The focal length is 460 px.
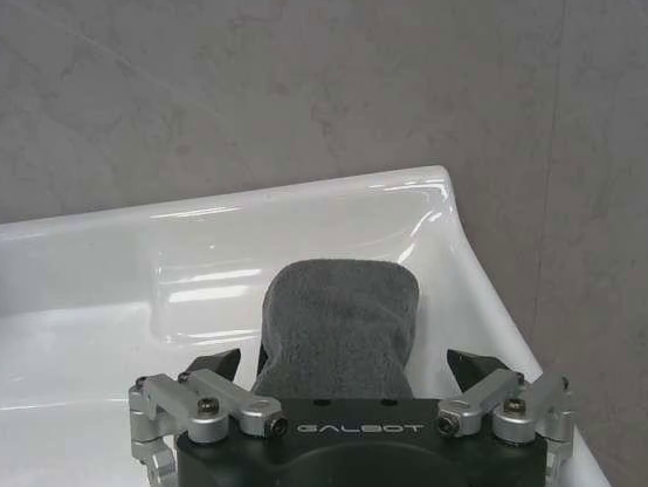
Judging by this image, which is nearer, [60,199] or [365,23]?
[365,23]

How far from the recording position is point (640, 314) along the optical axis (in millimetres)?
400

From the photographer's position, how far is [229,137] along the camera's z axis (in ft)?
1.048

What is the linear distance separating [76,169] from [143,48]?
0.101m

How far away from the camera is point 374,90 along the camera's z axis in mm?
308

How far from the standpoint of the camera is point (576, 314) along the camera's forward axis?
39.8 cm

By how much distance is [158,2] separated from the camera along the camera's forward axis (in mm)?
280

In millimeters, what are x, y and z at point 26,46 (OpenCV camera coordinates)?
(-190, -126, 289)

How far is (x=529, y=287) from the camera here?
0.384 metres

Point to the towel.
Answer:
(338,328)

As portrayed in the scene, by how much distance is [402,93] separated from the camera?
1.014ft

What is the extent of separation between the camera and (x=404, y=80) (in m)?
0.305

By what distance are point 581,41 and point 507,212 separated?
12.4cm

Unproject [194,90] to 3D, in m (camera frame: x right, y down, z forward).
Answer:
(-0.086, -0.102, 0.304)

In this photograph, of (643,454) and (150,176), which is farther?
(643,454)

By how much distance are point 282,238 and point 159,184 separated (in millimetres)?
101

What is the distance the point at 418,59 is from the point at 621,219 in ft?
0.690

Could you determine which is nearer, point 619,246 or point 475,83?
point 475,83
